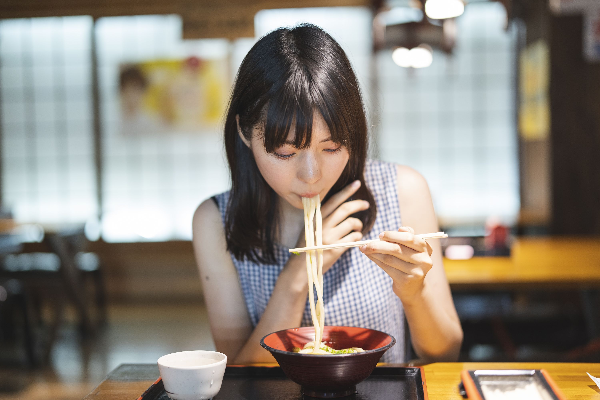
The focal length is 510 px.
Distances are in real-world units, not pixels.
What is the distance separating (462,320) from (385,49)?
1.76 m

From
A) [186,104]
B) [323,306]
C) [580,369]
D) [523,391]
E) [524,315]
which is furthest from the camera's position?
[186,104]

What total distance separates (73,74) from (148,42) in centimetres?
96

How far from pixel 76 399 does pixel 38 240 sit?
3.16m

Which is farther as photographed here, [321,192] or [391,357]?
[391,357]

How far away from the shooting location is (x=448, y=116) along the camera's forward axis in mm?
5758

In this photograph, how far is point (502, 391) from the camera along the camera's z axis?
0.91 m

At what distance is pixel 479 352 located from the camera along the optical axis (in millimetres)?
3303

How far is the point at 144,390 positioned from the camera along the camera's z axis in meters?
1.03

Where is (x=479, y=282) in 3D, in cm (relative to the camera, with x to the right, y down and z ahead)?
(81, 37, 231)

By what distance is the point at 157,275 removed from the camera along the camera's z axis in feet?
18.9

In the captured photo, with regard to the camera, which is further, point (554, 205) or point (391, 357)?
point (554, 205)

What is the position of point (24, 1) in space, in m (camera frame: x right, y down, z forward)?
(-3.17, -2.28, 5.90)

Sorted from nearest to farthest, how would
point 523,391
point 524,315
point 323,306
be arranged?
point 523,391 → point 323,306 → point 524,315

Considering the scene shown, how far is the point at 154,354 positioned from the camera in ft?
12.6

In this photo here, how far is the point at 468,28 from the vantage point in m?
5.61

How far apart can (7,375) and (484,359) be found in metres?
3.08

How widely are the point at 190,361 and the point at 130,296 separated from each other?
5.12 metres

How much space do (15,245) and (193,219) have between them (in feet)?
10.6

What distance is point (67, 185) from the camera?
19.7 ft

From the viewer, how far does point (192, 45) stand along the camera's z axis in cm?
584

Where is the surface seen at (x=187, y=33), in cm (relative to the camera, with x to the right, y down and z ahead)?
(-123, -183, 562)

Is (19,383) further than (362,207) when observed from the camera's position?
Yes
